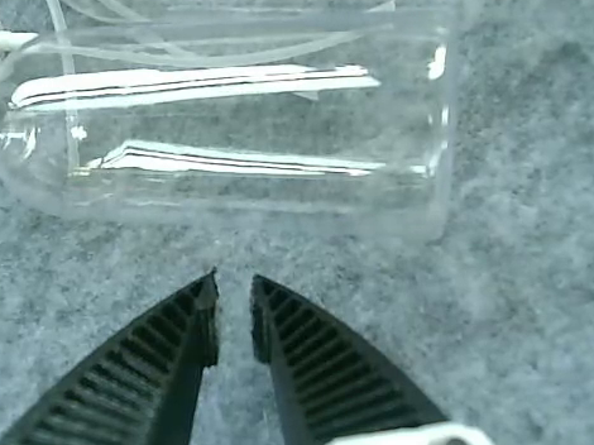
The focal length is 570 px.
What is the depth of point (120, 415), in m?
0.087
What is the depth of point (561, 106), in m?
0.118
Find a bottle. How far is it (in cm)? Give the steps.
Pixel: (307, 120)
Endpoints: (192, 222), (197, 23)
Size in the image = sqrt((197 - 192)**2 + (222 - 23)**2) = 199 px
Physical size ~ 4.8 cm
Depth = focal length * physical size / size in the image = 570 * 4.8 / 199 = 13.7 cm
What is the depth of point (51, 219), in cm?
14.7
